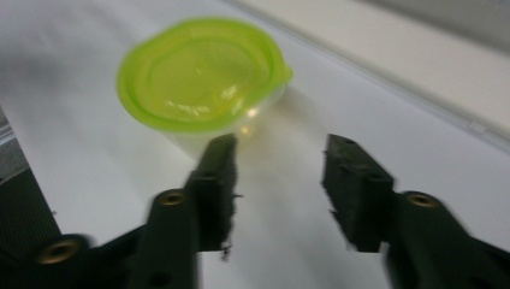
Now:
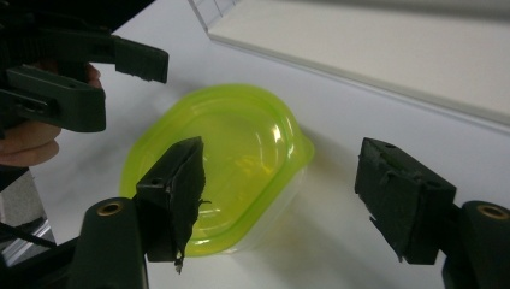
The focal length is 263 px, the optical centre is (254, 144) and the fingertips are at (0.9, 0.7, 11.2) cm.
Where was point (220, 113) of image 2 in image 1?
[217, 41]
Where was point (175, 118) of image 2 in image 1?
[175, 36]
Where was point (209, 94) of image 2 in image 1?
[210, 23]
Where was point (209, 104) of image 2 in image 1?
[209, 32]
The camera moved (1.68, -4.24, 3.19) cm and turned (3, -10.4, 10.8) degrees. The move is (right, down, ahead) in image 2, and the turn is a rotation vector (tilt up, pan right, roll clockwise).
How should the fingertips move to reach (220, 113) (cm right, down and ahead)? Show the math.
Same point in image 1: (217, 41)
Lens distortion: small
Corrected for the turn = (217, 41) rotated by (-3, 10.4, -10.8) degrees = (248, 62)
Shift in y = 62 − 113 = -51 px
Pixels from centre = 62 − 144 = -82 px
Depth = (focal length × move down − pixels from centre × move ahead) ÷ shift = (263 × (-4.24) − (-82) × 3.19) ÷ (-51) = (-1115.12 − (-261.58)) ÷ (-51) = -853.54 ÷ (-51) = 16.7 cm
Right of the camera = (x − centre x) × depth ÷ focal length = (220 − 254) × 16.7 ÷ 263 = -2.2 cm
Down from the camera = (y − centre y) × depth ÷ focal length = (113 − 144) × 16.7 ÷ 263 = -2.0 cm
From the fingertips = (right, down, depth) − fingertips = (-2.2, -2.0, 16.7) − (0.9, 0.7, 11.2) = (-3.1, -2.7, 5.5) cm
Between the fingers? no
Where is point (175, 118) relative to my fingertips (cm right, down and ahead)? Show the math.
Same point in image 1: (175, 36)
Lens distortion: small
Corrected for the turn = (175, 36) rotated by (-3, 10.4, -10.8) degrees = (209, 67)
Shift in y = 67 − 118 = -51 px
Pixels from centre = 67 − 144 = -77 px
Depth = (focal length × move down − pixels from centre × move ahead) ÷ shift = (263 × (-4.24) − (-77) × 3.19) ÷ (-51) = (-1115.12 − (-245.63)) ÷ (-51) = -869.49 ÷ (-51) = 17.0 cm
Right of the camera = (x − centre x) × depth ÷ focal length = (175 − 254) × 17.0 ÷ 263 = -5.1 cm
Down from the camera = (y − centre y) × depth ÷ focal length = (118 − 144) × 17.0 ÷ 263 = -1.7 cm
From the fingertips = (right, down, depth) − fingertips = (-5.1, -1.7, 17.0) − (0.9, 0.7, 11.2) = (-6.0, -2.4, 5.8) cm
Between the fingers? no
